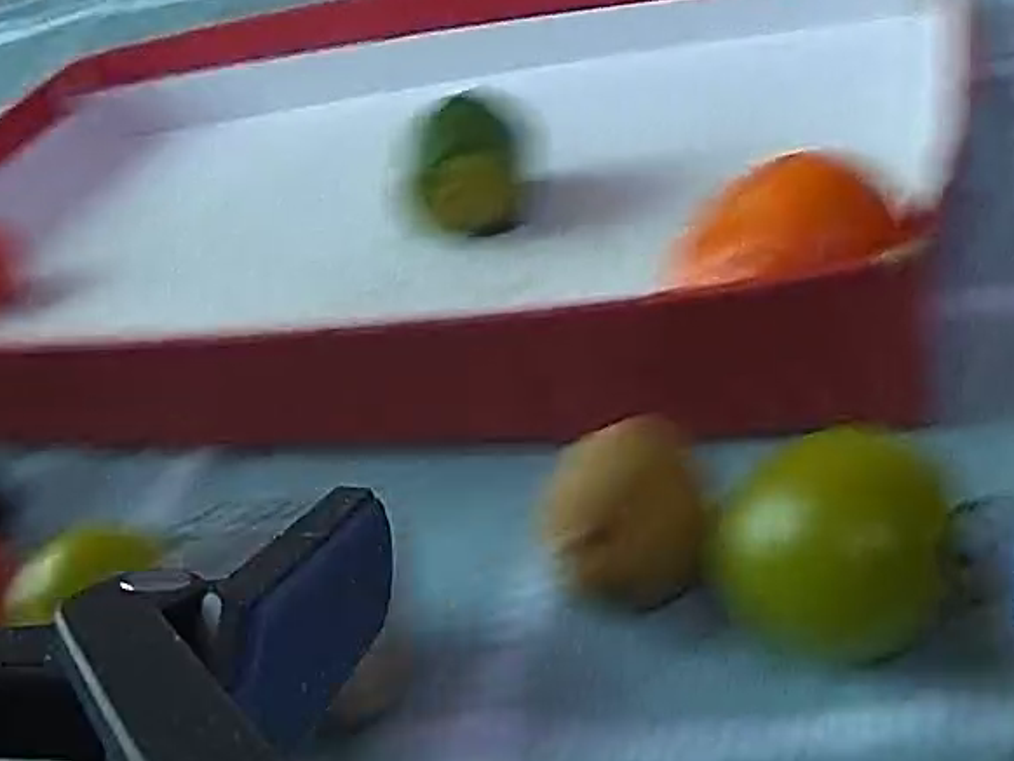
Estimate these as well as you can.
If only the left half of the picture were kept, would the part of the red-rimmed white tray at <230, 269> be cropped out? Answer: no
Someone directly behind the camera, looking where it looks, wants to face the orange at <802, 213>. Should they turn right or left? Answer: right
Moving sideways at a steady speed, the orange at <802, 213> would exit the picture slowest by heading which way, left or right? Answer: left
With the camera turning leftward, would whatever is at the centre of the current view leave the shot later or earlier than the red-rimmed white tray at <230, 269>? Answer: earlier
